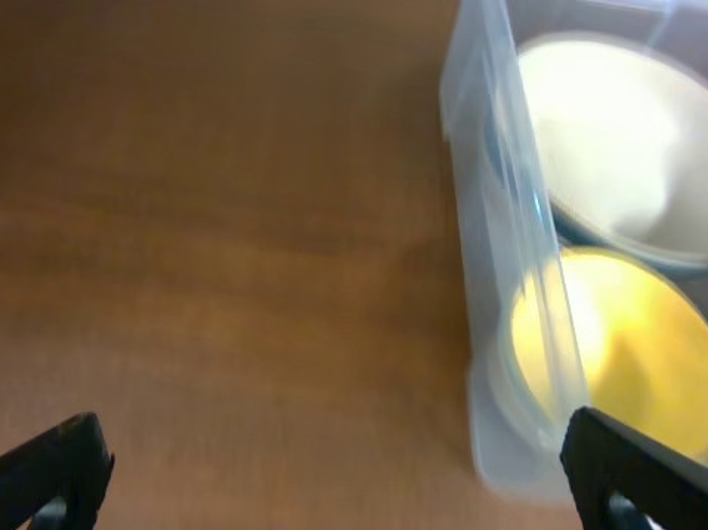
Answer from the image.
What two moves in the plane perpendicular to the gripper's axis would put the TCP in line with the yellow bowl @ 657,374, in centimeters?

19.8 centimeters to the right / 11.9 centimeters down.

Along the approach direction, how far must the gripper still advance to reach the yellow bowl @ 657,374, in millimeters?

168 millimeters.

